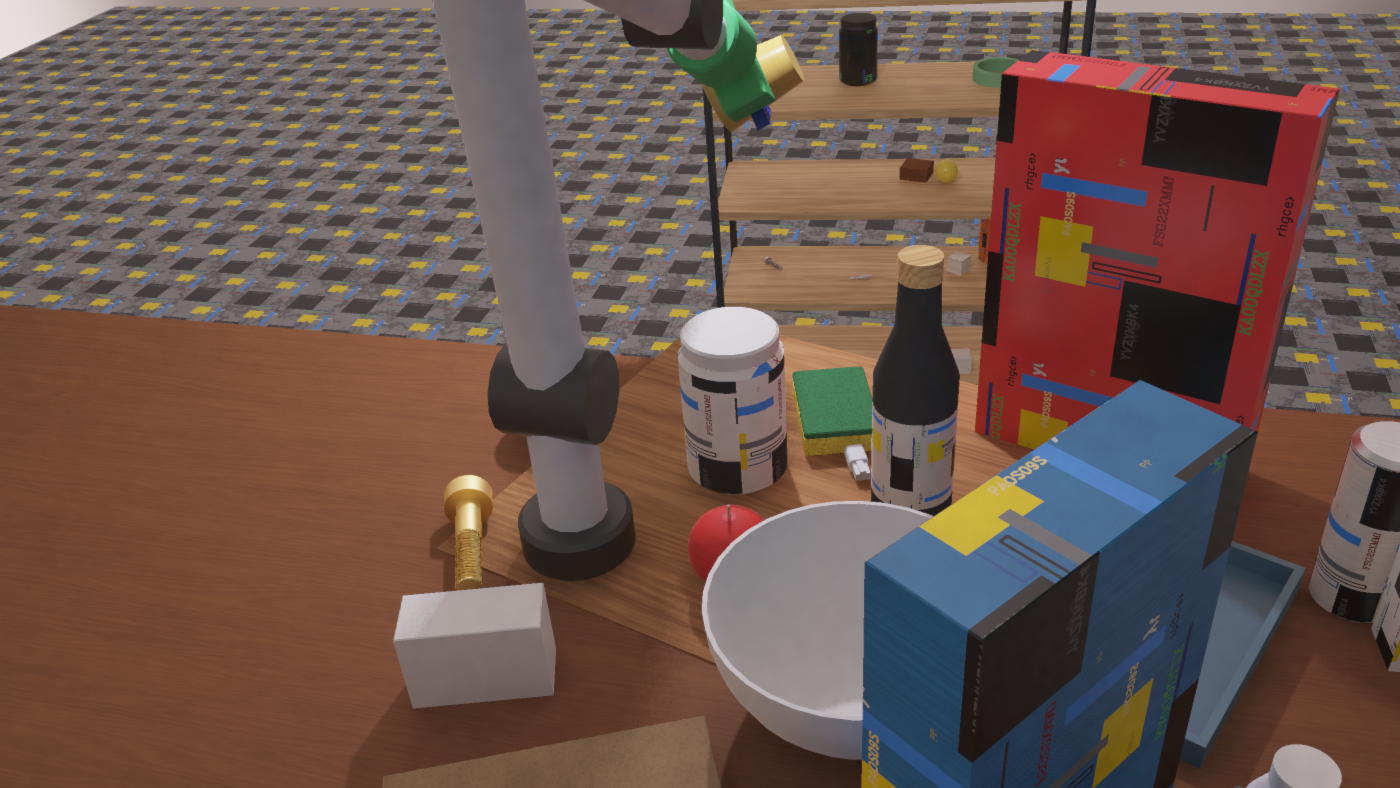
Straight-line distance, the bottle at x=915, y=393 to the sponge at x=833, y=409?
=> about 19.8 centimetres
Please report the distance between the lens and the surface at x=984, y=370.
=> about 96.1 centimetres
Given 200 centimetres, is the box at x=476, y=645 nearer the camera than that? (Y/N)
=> Y
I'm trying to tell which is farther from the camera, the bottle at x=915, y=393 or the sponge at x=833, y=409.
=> the sponge
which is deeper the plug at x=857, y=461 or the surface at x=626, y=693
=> the plug at x=857, y=461
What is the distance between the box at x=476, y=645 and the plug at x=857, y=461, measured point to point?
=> about 35.2 centimetres
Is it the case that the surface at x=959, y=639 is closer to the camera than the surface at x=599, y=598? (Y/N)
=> Y
